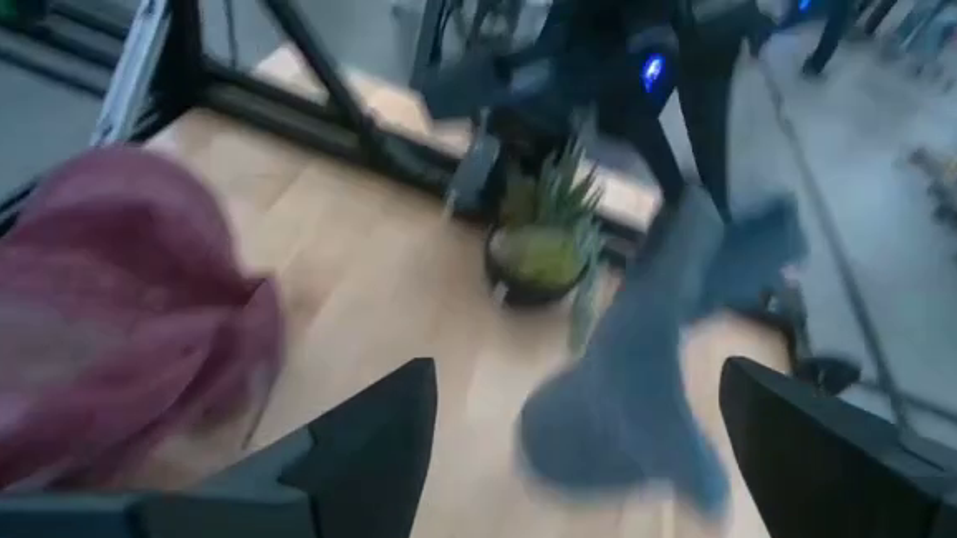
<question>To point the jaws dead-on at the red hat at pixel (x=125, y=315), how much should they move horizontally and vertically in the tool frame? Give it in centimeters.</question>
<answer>You'd move 25 centimeters to the left and 7 centimeters down.</answer>
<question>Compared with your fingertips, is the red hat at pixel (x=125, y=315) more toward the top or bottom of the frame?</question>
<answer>The red hat at pixel (x=125, y=315) is nearer the top of the frame than the fingertips.</answer>
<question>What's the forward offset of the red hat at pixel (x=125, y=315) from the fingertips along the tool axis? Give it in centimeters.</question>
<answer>21 centimeters ahead.</answer>
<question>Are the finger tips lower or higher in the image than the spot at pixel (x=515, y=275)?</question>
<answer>In the image, the finger tips appear lower than the spot at pixel (x=515, y=275).</answer>
